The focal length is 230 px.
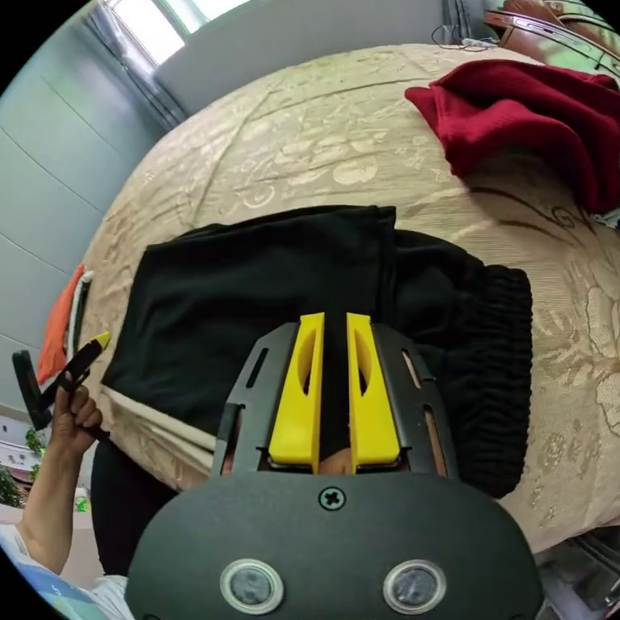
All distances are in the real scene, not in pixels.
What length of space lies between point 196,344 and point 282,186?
1.174ft

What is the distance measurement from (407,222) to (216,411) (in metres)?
0.375

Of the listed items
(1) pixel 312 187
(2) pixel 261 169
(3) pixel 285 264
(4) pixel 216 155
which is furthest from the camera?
(4) pixel 216 155

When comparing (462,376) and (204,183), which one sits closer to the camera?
(462,376)

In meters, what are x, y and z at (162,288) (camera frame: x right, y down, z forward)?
(-0.319, -0.050, 0.435)

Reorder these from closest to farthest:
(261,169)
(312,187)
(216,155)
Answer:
(312,187), (261,169), (216,155)

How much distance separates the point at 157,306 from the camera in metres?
0.425

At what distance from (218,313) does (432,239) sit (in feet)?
1.035

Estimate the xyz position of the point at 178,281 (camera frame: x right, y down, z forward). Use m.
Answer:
(-0.266, -0.060, 0.419)

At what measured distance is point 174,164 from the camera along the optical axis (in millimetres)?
885

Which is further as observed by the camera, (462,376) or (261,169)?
(261,169)

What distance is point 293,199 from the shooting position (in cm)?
41.9

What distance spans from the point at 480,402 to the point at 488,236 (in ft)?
0.784

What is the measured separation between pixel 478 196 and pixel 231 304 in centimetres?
42.6

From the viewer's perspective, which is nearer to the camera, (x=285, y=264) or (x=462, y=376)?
(x=462, y=376)

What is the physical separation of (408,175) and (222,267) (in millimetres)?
362

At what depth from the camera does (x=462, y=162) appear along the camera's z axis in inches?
9.57

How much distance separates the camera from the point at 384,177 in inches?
13.91

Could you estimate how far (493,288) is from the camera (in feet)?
0.563

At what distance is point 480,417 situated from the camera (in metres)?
0.135

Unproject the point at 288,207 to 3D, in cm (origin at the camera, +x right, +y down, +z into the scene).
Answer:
(-4.5, -19.7, 41.4)

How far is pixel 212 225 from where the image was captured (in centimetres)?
44.4

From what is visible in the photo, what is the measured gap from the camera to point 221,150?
0.676 m
